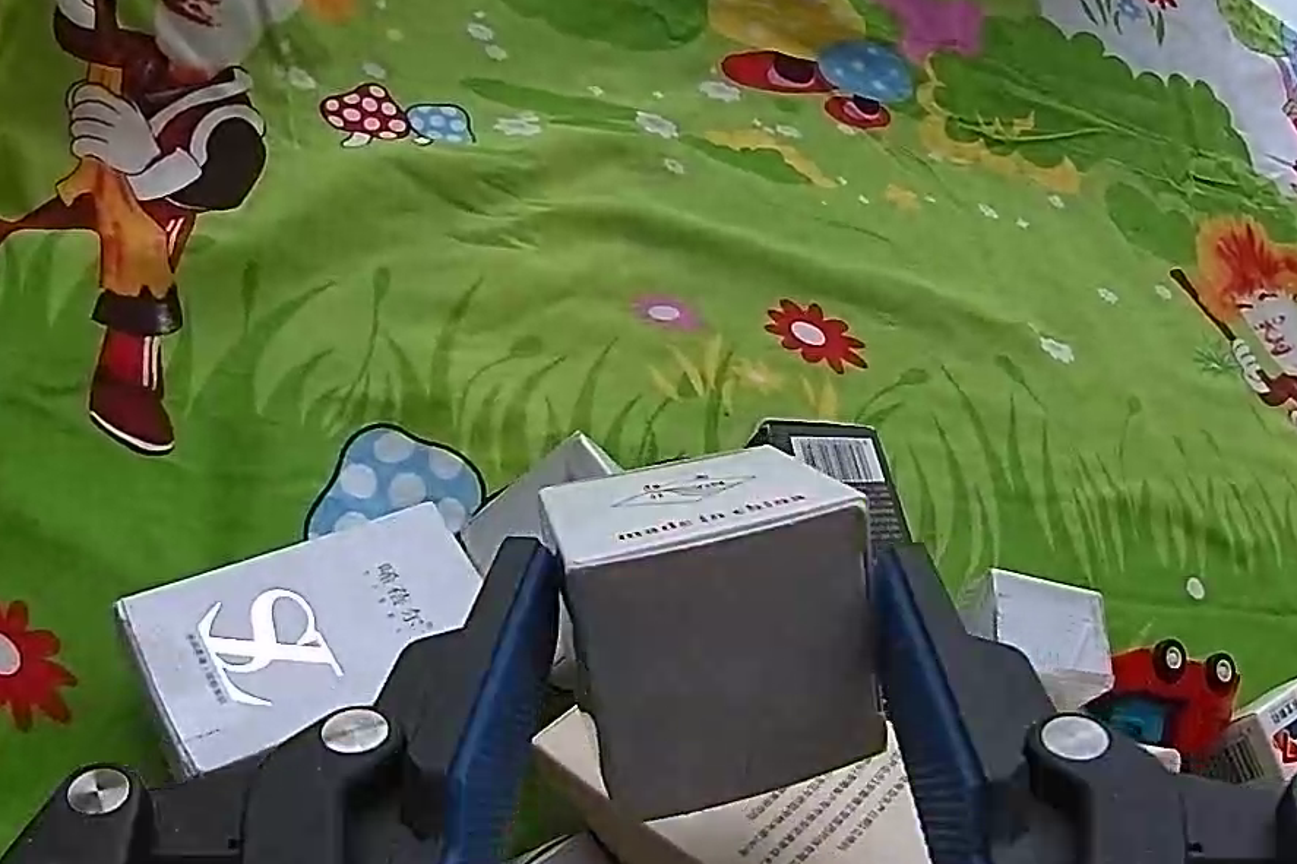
Is the white carton located at (712, 578) more than 70 mm in width? (yes/no) No.
Range to the green cartoon cloth, in mm? Answer in a sentence. Along the camera's viewing axis, the green cartoon cloth is 380 mm out.
Of the red toy car and the white carton located at (712, 578), which sits deeper in the scene? Answer in a sentence. Between the white carton located at (712, 578) and the red toy car, the one that lies farther from the camera is the red toy car.
